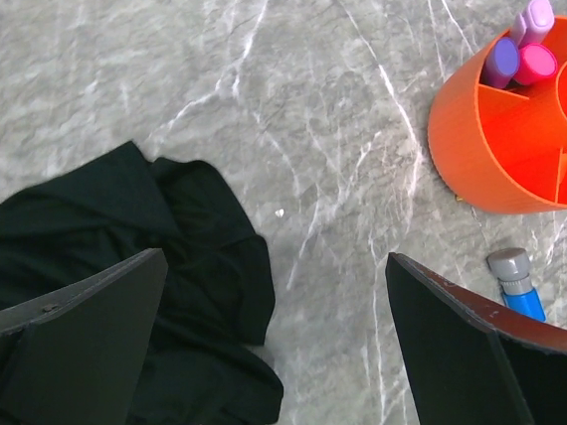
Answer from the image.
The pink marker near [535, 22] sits 0.238 m from the gripper's fingertips.
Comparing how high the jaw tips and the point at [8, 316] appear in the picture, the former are higher.
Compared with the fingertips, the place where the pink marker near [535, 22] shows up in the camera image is higher.
